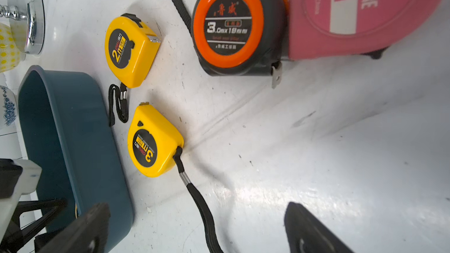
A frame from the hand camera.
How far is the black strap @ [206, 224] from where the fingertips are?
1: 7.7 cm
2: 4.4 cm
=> 1
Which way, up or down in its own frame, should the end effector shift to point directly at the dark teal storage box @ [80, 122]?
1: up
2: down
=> 2
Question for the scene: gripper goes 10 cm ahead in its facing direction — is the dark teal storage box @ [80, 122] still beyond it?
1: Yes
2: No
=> 1
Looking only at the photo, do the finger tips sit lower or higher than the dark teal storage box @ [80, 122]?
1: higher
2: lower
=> 2
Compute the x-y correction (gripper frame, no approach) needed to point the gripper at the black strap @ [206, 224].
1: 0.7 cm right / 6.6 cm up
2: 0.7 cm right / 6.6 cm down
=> 2
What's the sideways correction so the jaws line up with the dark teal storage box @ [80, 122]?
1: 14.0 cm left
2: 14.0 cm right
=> 1
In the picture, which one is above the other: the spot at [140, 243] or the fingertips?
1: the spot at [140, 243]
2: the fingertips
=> 2
